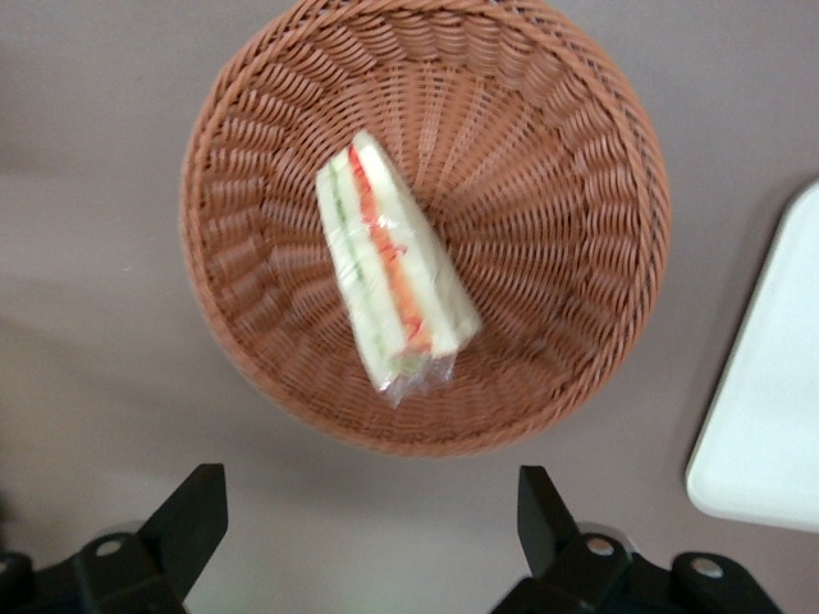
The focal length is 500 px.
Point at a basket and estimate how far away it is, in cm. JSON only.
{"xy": [538, 154], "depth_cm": 30.8}
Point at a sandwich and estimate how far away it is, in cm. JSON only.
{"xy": [390, 274], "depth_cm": 25.9}
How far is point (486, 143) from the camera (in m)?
0.309
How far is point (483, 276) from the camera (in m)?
0.342
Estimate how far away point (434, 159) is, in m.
0.316
